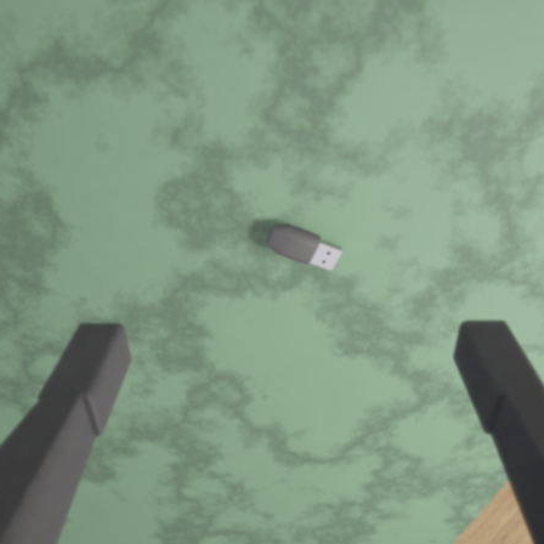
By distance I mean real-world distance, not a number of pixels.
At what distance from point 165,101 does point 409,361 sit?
0.616 ft

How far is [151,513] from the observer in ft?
1.21

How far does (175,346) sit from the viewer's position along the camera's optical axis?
0.891 feet

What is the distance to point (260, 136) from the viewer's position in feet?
0.66

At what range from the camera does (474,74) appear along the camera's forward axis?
184mm

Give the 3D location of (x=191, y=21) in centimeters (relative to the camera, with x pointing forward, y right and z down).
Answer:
(17.6, -3.0, -9.3)

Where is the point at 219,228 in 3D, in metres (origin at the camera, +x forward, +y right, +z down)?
(0.227, -0.025, -0.020)

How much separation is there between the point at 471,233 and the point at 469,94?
0.217ft

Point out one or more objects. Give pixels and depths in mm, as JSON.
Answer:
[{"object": "USB stick", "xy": [302, 245], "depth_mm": 221}]

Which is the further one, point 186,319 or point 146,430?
point 146,430

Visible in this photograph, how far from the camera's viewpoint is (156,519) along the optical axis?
0.37 metres

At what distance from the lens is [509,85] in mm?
185

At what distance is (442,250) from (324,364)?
94 mm

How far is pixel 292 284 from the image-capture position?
24.5cm

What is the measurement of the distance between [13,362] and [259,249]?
0.16 m

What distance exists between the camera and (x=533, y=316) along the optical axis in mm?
252
